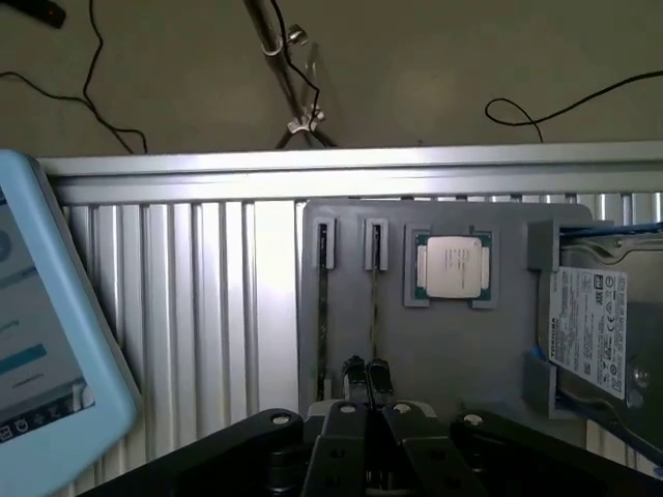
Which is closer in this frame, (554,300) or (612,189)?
(554,300)

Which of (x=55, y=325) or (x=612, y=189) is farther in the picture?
(x=612, y=189)

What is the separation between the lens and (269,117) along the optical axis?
1.158 metres

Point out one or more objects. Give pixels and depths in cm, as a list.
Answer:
- grey tray [488, 351]: 29.0 cm
- processor [453, 266]: 27.8 cm
- pale blue tablet [41, 342]: 27.2 cm
- hard drive [591, 331]: 22.0 cm
- ram [373, 307]: 29.1 cm

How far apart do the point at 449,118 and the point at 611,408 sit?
106.4 centimetres

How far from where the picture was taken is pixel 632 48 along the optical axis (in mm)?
1132

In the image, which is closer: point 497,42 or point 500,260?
point 500,260

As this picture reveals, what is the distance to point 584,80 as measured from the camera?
113.5 centimetres

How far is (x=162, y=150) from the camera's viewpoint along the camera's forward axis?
3.822ft

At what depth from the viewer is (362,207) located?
0.295 metres

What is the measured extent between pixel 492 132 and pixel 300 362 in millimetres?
1055

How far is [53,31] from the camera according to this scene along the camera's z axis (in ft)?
3.871

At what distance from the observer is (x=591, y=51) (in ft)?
3.727

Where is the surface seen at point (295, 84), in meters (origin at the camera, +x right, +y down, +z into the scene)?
(-0.051, -0.247, 0.594)

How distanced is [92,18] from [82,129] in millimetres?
330

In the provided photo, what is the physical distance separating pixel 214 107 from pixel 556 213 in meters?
1.077

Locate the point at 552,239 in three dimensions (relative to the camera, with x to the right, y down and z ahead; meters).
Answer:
(0.139, -0.008, 0.254)

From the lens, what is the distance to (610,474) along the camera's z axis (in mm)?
77
